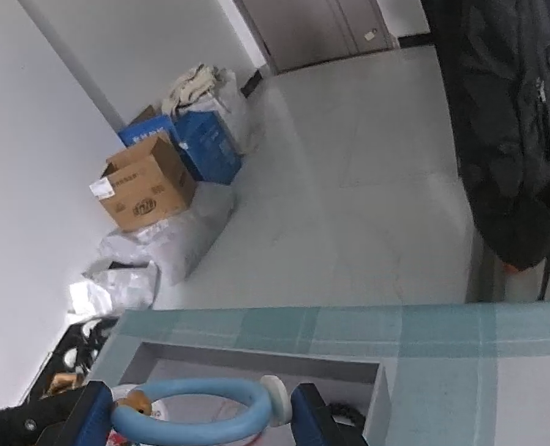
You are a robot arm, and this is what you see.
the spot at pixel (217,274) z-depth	1.054 m
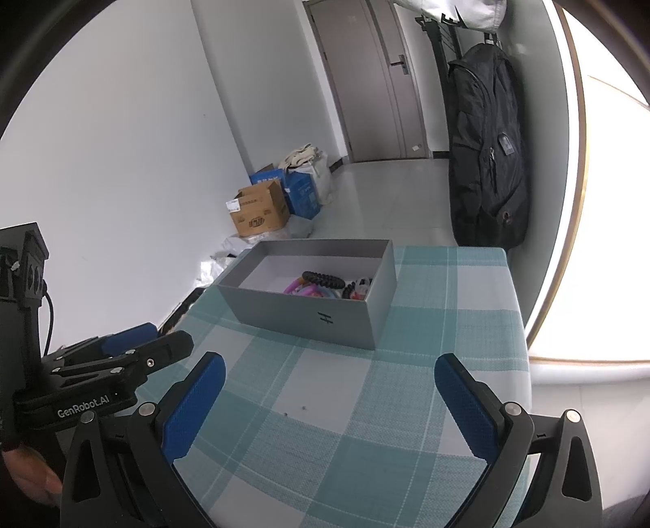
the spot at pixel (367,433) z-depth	0.162 m
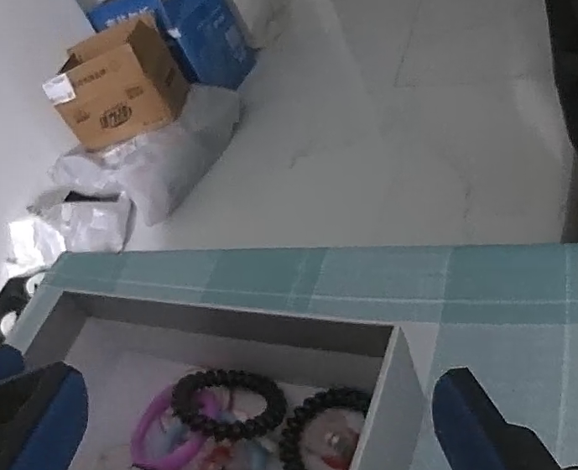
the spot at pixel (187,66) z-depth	1.217 m
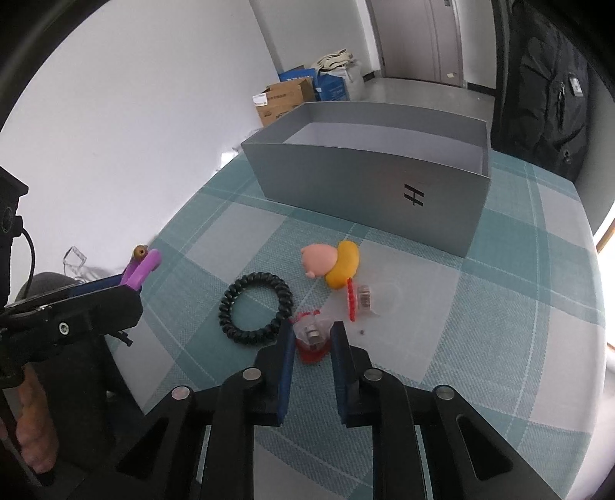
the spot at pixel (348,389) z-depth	0.073 m
